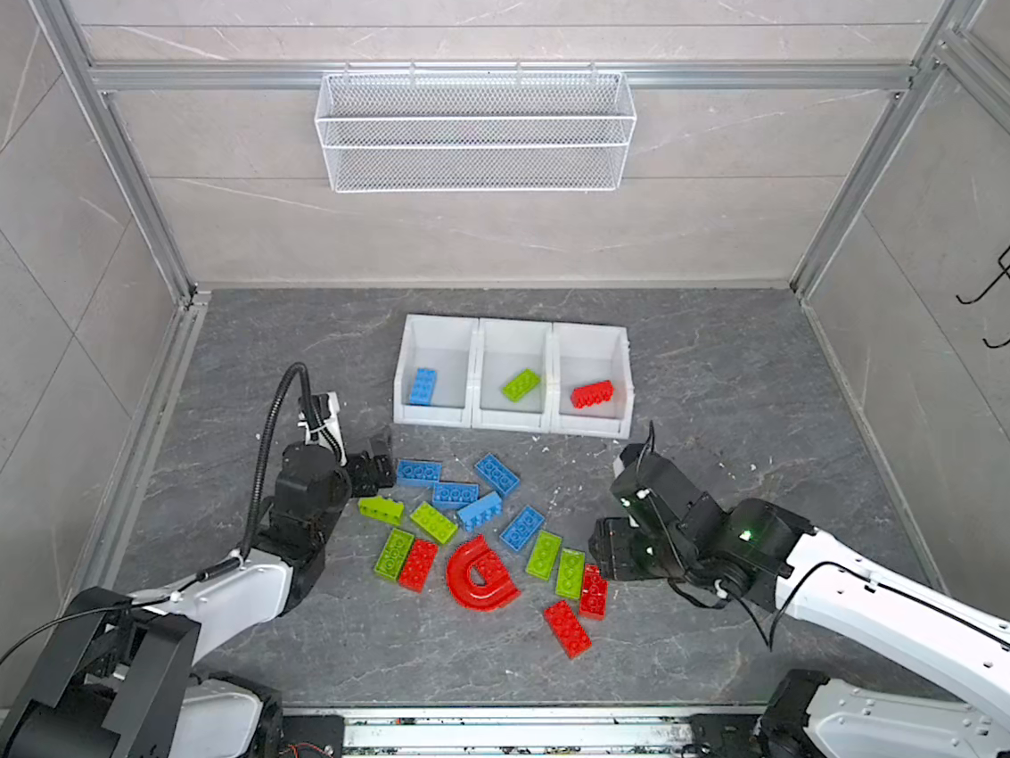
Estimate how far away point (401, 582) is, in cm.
86.9
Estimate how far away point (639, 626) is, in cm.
84.6
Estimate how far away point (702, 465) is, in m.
0.99
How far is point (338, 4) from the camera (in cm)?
87.1
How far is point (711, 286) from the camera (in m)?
1.25
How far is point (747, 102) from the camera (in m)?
0.99
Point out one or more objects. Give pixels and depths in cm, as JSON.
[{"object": "blue lego brick near bin", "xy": [422, 386], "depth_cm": 106.9}, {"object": "red lego brick", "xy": [574, 640], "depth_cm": 81.2}, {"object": "green lego brick", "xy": [519, 387], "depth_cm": 107.8}, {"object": "red arch lego piece", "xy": [475, 575], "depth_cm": 88.6}, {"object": "green lego brick", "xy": [391, 555], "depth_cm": 89.0}, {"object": "blue lego brick", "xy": [409, 473], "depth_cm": 96.3}]
